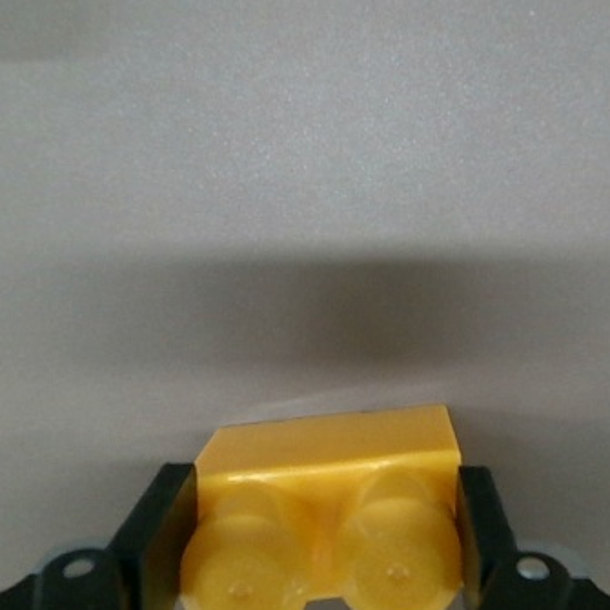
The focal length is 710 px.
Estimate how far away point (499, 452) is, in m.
0.190
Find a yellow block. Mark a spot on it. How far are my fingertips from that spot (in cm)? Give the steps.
Where the fingertips would meet: at (325, 500), depth ~ 16.4 cm
Yellow block: at (330, 507), depth ~ 15.6 cm
Forward = object depth - fingertip depth = 15.6 - 16.4 = -0.8 cm
Right of the fingertips ~ 0.2 cm
Down from the fingertips ~ -0.2 cm
Straight-line distance = sqrt(forward**2 + right**2 + down**2) = sqrt((-0.8)**2 + 0.2**2 + (-0.2)**2) = 0.8 cm
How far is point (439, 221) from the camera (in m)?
0.187
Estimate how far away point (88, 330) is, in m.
0.189
